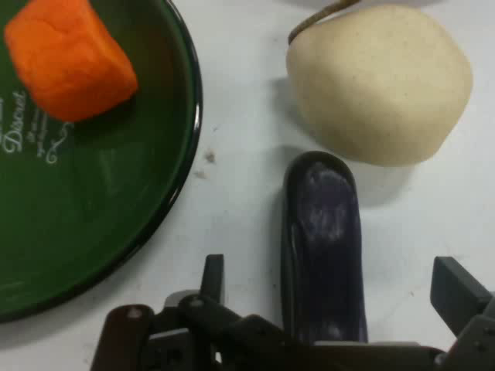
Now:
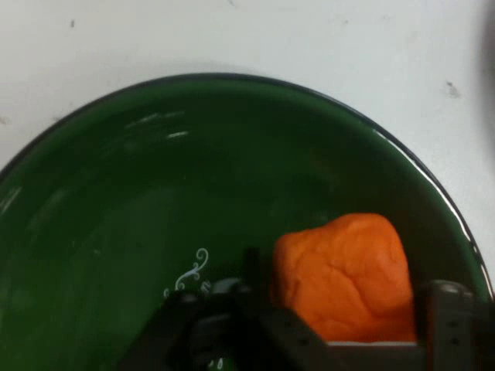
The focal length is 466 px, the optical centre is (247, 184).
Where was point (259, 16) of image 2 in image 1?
out of view
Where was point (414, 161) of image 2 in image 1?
out of view
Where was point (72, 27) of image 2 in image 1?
out of view
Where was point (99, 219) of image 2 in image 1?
out of view
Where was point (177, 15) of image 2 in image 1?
out of view
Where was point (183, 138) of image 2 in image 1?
out of view
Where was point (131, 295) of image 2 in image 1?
out of view
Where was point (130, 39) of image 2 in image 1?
out of view
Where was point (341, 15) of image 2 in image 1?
out of view
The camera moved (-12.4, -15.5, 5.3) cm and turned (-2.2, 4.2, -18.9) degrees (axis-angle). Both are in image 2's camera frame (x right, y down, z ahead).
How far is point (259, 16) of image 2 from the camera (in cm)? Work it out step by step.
Match in image 1: out of view, so can't triangulate
Estimated depth ≈ 24.9 cm
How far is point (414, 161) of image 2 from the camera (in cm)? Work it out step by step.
Match in image 1: out of view, so can't triangulate
Estimated depth ≈ 20.5 cm
